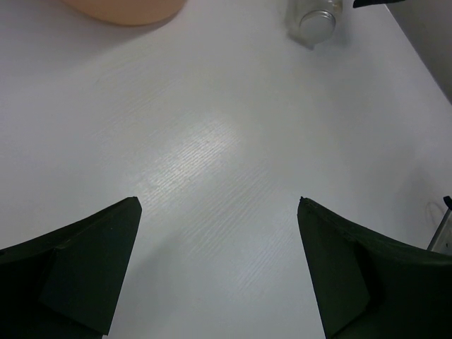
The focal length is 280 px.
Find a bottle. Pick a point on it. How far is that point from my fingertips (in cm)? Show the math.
Where the fingertips would meet: at (216, 204), depth ≈ 14.9 cm
Bottle: at (311, 19), depth ≈ 41.4 cm
Forward = object depth - fingertip depth = 41.4 - 14.9 = 26.5 cm
Right of the fingertips ≈ 13.2 cm
Down from the fingertips ≈ -24.5 cm
Distance = √(forward² + right² + down²) = √(26.5² + 13.2² + (-24.5)²) = 38.4 cm
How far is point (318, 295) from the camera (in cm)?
11.7
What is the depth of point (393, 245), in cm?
8.2
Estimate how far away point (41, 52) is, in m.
0.297
